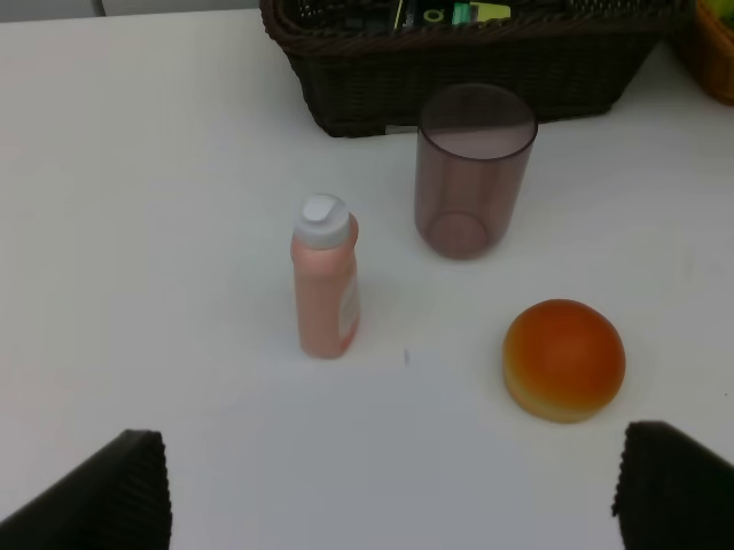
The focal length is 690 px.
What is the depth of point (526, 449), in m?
0.387
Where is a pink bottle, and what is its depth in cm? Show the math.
Pixel: (326, 281)
Edges: (293, 277), (356, 275)
Size in pixels = √((356 − 293)² + (277 − 275)²) = 63 px
Actual size ≈ 3.5 cm
Depth = focal length × actual size ÷ size in pixels = 690 × 3.5 ÷ 63 = 38.3 cm
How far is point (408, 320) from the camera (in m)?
0.436
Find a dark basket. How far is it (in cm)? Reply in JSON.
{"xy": [459, 70], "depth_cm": 48.4}
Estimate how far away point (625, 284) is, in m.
0.457
